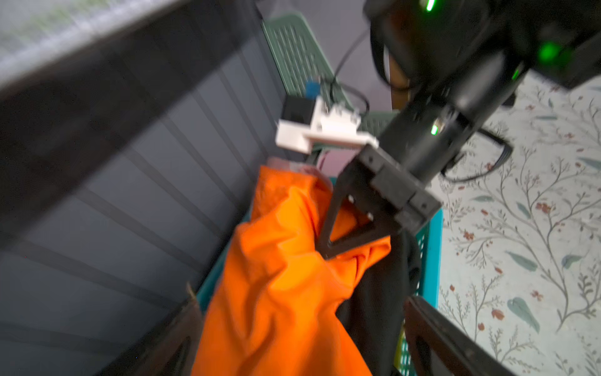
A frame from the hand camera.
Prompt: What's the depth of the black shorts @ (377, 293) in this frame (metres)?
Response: about 0.177 m

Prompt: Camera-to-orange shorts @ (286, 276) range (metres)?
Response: about 0.161 m

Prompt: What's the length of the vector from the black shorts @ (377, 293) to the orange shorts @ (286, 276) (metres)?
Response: about 0.080 m

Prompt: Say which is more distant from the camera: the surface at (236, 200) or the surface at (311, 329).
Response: the surface at (236, 200)

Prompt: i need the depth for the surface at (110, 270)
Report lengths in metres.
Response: about 0.238 m

